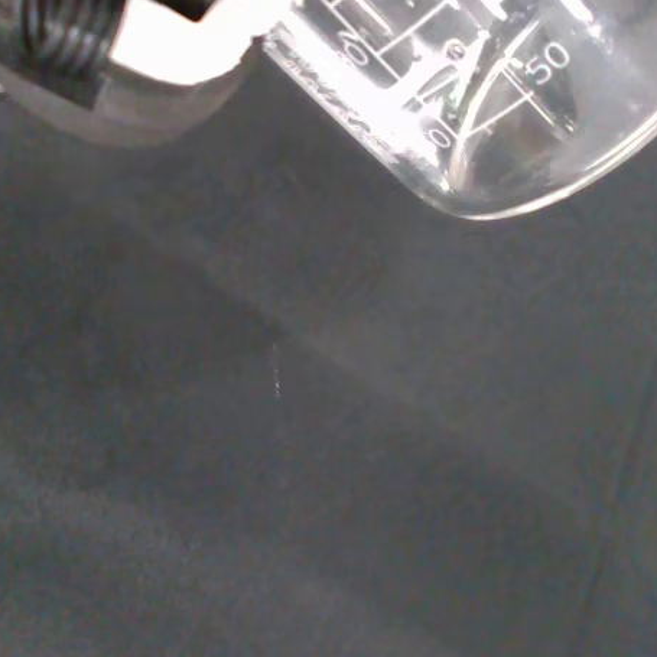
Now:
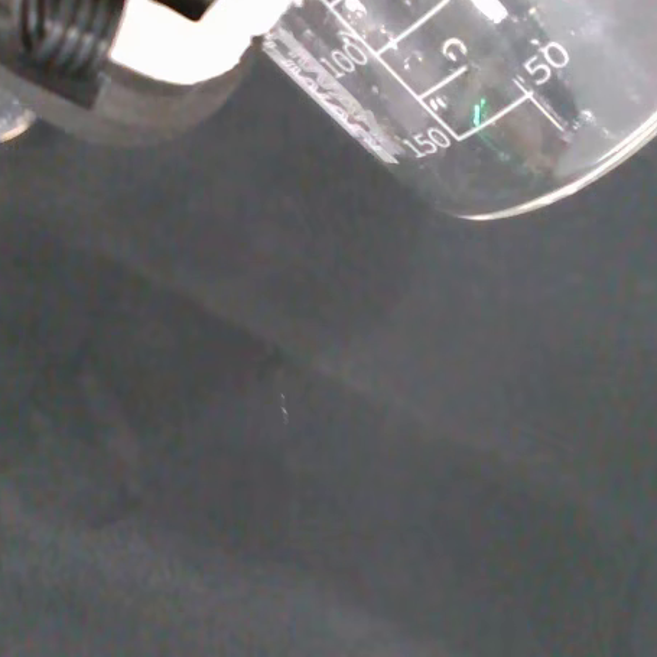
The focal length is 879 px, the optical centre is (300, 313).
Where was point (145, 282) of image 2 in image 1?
[146, 245]
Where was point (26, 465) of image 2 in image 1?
[17, 421]
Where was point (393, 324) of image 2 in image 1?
[386, 307]
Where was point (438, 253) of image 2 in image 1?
[432, 240]
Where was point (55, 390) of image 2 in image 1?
[51, 347]
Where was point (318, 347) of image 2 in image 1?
[312, 324]
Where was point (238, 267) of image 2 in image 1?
[239, 238]
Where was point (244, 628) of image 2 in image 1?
[225, 600]
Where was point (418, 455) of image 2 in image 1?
[402, 438]
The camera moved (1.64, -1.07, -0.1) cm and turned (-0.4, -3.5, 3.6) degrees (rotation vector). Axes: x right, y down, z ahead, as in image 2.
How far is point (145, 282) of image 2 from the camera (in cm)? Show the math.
In image 1: (146, 245)
Lens distortion: small
Without the rotation = (146, 245) rotated by (0.4, 3.5, -3.6) degrees = (197, 248)
Parallax in x = 197 − 145 = 52 px
Pixels from centre = 197 − 300 = -103 px
Depth = (focal length × move right − pixels from centre × move ahead) ÷ parallax = (879 × 1.64 − (-103) × (-0.1)) ÷ 52 = (1441.56 − 10.3) ÷ 52 = 1431.26 ÷ 52 = 27.5 cm
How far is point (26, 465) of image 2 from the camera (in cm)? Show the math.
In image 1: (17, 421)
Lens distortion: small
Without the rotation = (17, 421) rotated by (0.4, 3.5, -3.6) degrees = (82, 429)
Parallax in x = 82 − 26 = 56 px
Pixels from centre = 82 − 300 = -218 px
Depth = (focal length × move right − pixels from centre × move ahead) ÷ parallax = (879 × 1.64 − (-218) × (-0.1)) ÷ 56 = (1441.56 − 21.8) ÷ 56 = 1419.76 ÷ 56 = 25.4 cm
